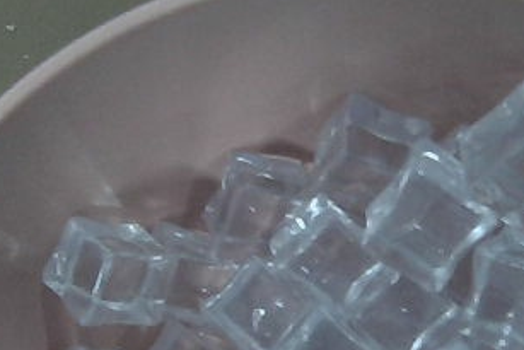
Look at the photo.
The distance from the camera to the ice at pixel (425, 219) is 0.181 meters.
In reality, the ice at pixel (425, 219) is 0.024 meters wide.
